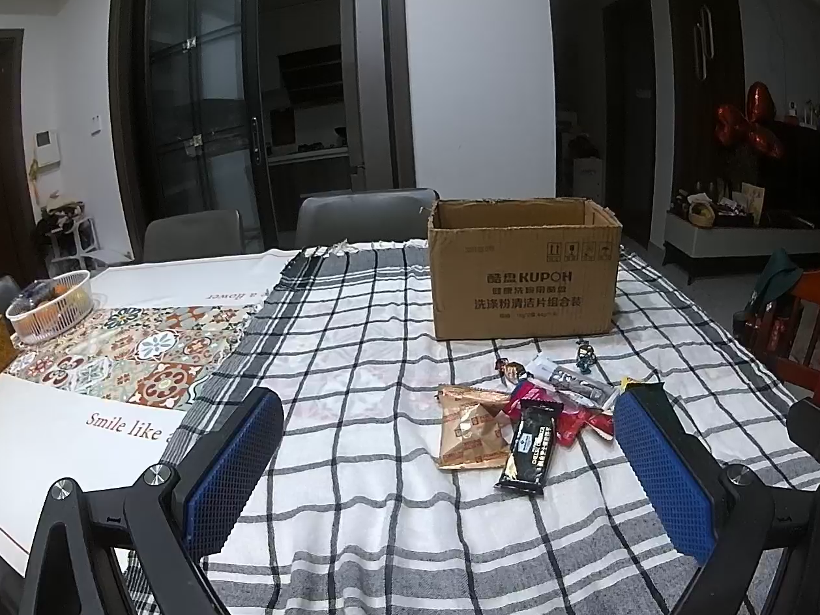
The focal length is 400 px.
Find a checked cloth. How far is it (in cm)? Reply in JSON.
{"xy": [388, 538], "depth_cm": 24.9}
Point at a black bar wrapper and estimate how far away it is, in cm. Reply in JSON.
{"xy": [532, 447], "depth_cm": 31.2}
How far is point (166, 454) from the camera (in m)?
0.308
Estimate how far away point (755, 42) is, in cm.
190.7
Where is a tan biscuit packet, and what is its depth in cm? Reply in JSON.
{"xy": [470, 430], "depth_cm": 32.4}
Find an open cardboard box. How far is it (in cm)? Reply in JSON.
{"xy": [523, 270], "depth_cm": 46.4}
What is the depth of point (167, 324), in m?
0.581
